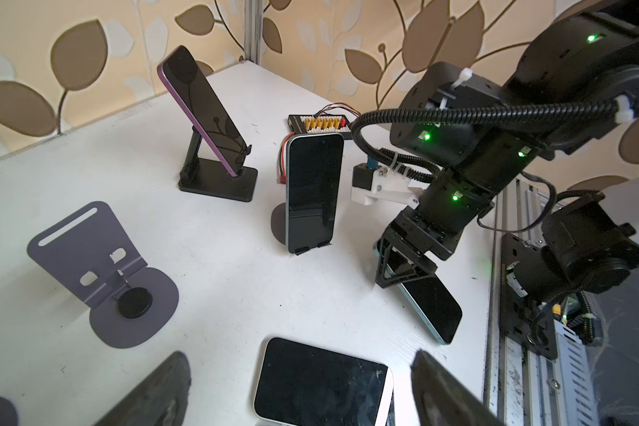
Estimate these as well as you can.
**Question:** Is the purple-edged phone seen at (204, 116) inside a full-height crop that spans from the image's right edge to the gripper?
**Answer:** no

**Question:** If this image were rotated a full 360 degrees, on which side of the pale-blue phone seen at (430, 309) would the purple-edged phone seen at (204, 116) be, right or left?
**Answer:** left

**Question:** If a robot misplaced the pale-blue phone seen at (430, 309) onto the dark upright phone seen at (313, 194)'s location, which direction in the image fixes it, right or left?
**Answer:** right

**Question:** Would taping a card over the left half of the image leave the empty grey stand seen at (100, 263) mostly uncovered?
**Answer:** no

